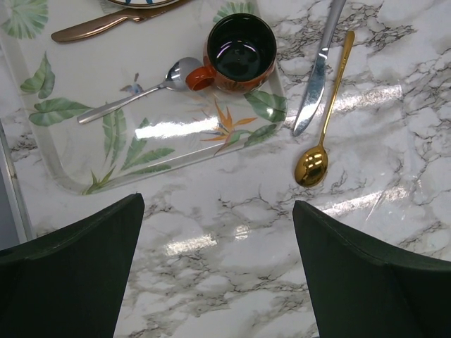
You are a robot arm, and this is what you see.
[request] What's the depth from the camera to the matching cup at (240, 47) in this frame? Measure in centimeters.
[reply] 33.1cm
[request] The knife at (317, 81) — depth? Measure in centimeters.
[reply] 35.5cm
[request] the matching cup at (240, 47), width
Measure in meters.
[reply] 0.075m
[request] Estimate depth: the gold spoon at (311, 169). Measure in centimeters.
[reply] 35.5cm
